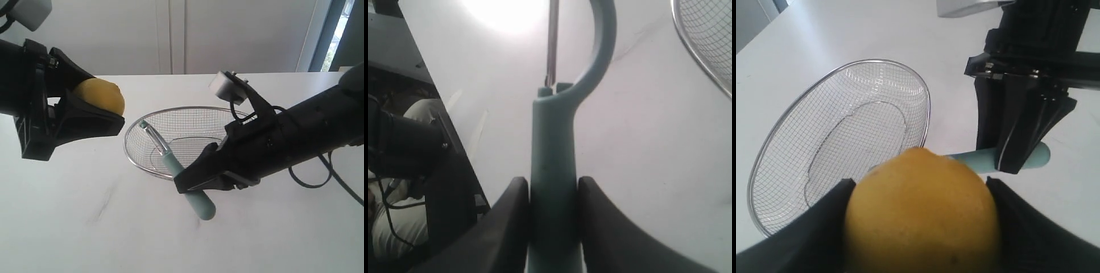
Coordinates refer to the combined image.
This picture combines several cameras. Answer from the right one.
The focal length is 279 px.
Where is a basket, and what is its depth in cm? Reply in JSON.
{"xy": [770, 153], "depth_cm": 39.7}
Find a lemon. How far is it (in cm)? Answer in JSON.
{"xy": [921, 214], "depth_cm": 8.2}
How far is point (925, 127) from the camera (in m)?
0.387
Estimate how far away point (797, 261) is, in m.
0.063
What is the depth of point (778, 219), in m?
0.344
